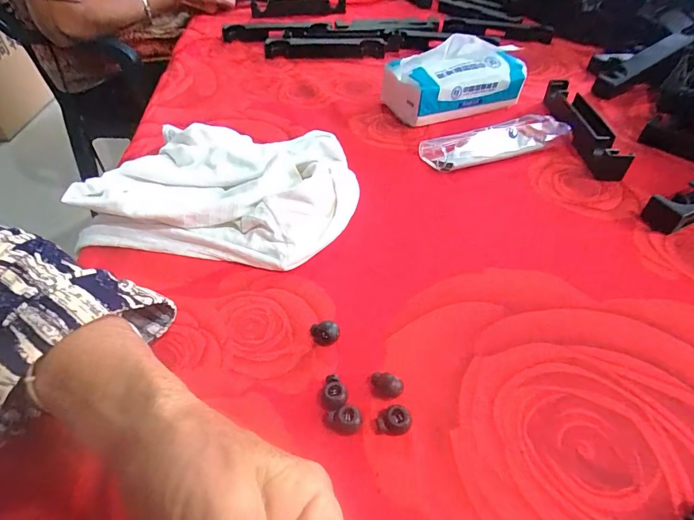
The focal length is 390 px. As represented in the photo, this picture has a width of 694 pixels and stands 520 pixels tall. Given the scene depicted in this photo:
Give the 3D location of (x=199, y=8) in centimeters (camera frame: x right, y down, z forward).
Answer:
(-29.6, -50.5, 78.5)

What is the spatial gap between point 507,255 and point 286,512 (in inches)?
9.80

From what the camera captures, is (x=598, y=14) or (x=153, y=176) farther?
(x=598, y=14)

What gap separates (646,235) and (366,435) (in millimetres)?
295

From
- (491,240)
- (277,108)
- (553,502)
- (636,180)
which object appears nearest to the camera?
(553,502)

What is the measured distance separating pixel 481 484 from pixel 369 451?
6.0cm

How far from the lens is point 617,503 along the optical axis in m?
0.196

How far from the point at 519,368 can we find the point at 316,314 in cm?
14.0

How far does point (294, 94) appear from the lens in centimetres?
53.9

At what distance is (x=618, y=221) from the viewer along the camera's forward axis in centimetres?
34.8

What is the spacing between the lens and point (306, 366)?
0.252 metres

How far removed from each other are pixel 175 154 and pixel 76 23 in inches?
19.54

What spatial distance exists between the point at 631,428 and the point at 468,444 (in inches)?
3.74

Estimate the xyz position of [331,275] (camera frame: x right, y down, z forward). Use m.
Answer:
(-0.012, 0.012, 0.310)

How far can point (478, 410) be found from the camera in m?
0.230

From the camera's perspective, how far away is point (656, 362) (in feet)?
0.818

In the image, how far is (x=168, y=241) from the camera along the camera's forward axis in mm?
317

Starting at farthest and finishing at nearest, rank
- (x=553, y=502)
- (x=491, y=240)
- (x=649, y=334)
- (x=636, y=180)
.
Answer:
(x=636, y=180), (x=491, y=240), (x=649, y=334), (x=553, y=502)

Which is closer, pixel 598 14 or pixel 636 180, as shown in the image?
pixel 636 180

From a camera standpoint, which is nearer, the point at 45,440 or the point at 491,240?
the point at 45,440

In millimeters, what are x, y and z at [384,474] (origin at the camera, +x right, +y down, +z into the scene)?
(20, 114, 207)

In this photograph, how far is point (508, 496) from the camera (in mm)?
199

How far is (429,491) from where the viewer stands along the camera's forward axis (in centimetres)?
20.0
